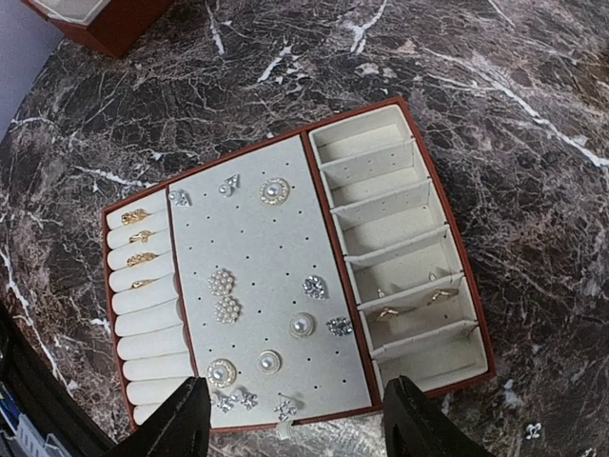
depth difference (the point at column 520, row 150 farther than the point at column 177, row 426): 94 mm
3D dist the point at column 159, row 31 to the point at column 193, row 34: 55 mm
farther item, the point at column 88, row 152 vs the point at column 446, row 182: the point at column 88, row 152
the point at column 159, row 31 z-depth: 279 mm
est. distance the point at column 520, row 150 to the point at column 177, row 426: 217 mm
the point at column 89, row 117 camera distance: 275 mm
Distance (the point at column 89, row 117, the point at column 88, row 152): 46 mm
